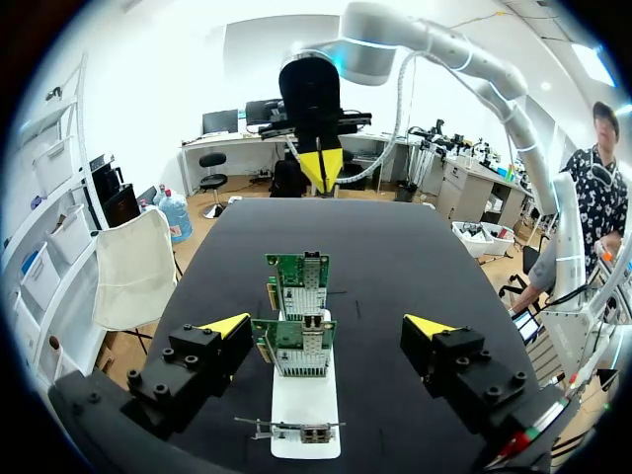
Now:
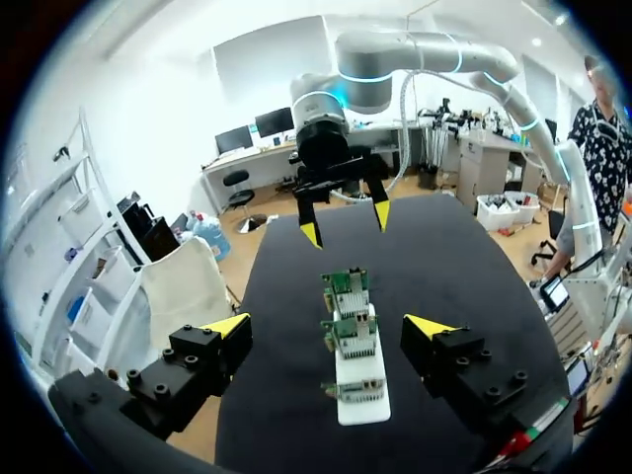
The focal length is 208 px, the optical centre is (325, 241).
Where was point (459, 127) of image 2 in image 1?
[447, 151]
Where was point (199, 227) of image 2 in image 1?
[165, 203]
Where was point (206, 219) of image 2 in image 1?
[174, 196]
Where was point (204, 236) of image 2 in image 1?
[167, 212]
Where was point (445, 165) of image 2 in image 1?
[425, 186]
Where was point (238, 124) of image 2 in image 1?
[228, 108]
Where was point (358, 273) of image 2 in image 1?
[317, 259]
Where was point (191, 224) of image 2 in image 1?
[158, 199]
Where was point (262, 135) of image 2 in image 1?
[248, 123]
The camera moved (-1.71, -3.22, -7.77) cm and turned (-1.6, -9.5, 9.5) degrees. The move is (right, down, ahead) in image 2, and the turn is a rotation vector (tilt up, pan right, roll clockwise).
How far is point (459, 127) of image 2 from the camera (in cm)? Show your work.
Match in image 1: (447, 151)
Lens distortion: too large to triangulate
Depth ≈ 152.1 cm
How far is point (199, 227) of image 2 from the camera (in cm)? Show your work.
Match in image 1: (165, 203)
Lens distortion: too large to triangulate
Depth ≈ 169.3 cm
